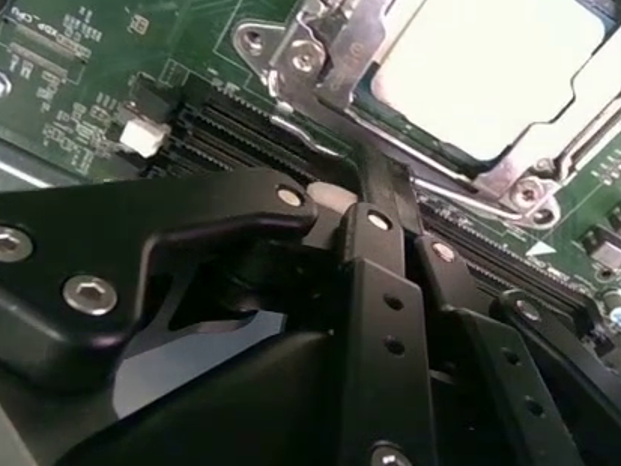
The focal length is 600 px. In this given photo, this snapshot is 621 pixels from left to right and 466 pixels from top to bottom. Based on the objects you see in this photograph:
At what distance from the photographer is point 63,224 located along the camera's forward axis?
3.14 inches

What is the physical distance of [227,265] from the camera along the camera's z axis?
0.349 feet

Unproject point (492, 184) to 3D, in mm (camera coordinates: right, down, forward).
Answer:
(49, -13, 160)

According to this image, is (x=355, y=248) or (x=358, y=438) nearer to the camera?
(x=358, y=438)

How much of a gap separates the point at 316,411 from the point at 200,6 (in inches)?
4.18

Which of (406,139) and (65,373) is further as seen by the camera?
(406,139)

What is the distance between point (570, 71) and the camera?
13.8cm

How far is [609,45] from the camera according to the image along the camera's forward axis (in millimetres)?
134

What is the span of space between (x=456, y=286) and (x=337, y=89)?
59 mm

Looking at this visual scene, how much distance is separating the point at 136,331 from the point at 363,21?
0.306ft

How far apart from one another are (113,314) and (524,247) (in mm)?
140

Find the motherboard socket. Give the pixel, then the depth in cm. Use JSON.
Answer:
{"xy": [370, 21], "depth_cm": 13.5}

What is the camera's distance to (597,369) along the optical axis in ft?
0.350

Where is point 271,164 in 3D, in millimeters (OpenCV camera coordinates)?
(-11, -19, 163)

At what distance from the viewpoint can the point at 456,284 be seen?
0.116m

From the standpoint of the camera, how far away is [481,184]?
0.160 meters

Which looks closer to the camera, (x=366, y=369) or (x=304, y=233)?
(x=366, y=369)

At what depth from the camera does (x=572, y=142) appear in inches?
5.98
